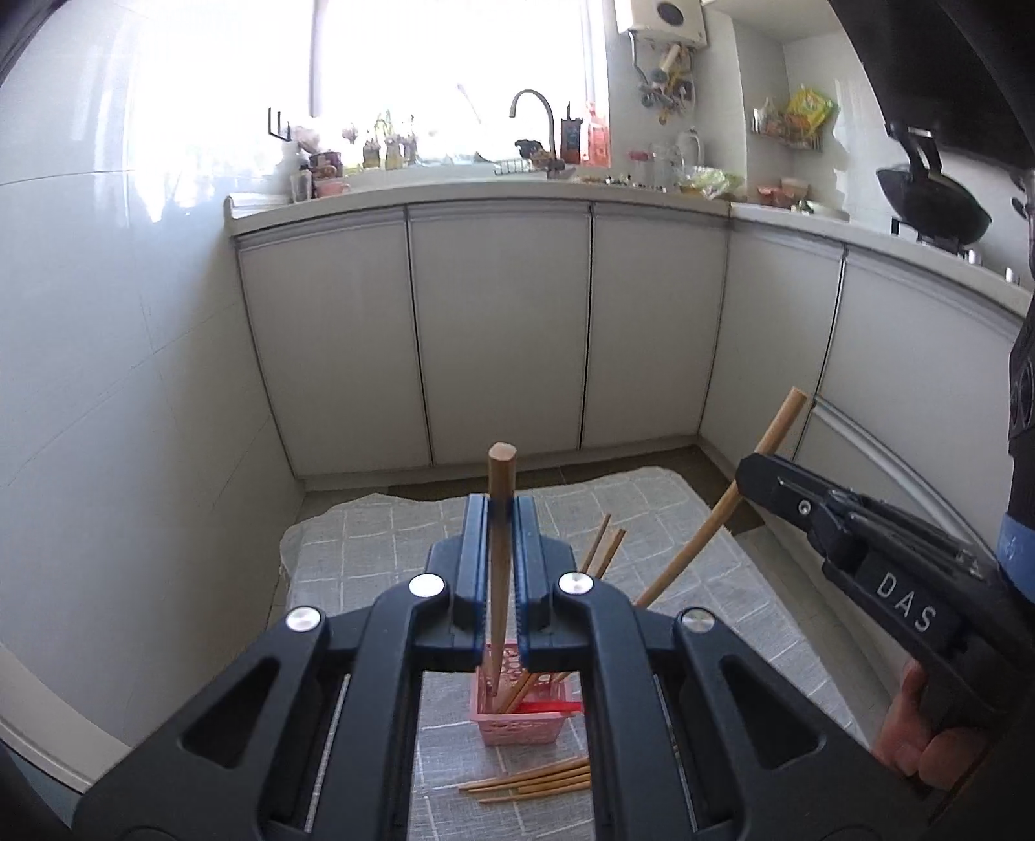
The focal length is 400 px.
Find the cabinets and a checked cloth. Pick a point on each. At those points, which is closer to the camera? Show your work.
Cabinets: pixel (498, 337), depth ≈ 86.9 cm
Checked cloth: pixel (362, 550), depth ≈ 46.9 cm
Comparison: 46.9 < 86.9
Closer: checked cloth
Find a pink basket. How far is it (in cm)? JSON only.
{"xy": [523, 711], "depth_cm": 22.2}
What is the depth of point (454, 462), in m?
1.004
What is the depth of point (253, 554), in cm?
66.8
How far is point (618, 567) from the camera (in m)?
0.439
